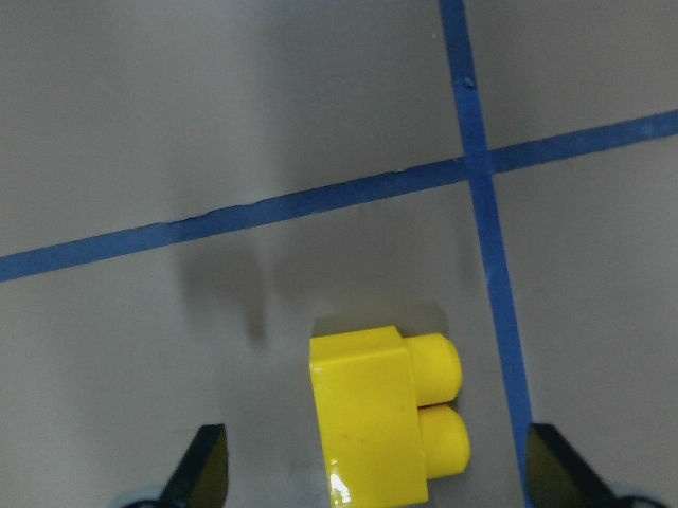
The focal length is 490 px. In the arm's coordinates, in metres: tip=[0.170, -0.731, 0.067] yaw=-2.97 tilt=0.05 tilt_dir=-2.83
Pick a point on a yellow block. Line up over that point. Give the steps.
Yellow block: at (373, 378)
Spot straight below the gripper: (371, 401)
Offset right in the image ≈ 0.001 m
Offset up in the image ≈ 0.009 m
Image right, in the arm's axes = (cos(yaw), sin(yaw)) = (cos(-2.97), sin(-2.97)) = (-0.985, -0.171)
Image up, in the arm's axes = (-sin(yaw), cos(yaw)) = (0.171, -0.985)
Move = offset right × image right + offset up × image up = 0.001 × (-0.985, -0.171) + 0.009 × (0.171, -0.985) = (0.001, -0.009) m
Target = tip + move = (0.170, -0.731) + (0.001, -0.009) = (0.171, -0.740) m
Length of the move = √(0.001² + (-0.009)²) = 0.009 m
Lined up before moving (within 0.02 m)? 0.009 < 0.02, so yes
